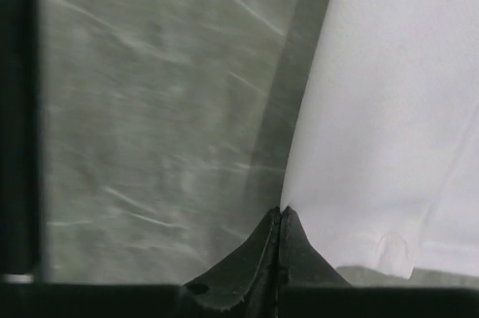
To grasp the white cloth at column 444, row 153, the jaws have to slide right.
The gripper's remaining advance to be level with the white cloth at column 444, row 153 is 38 mm.
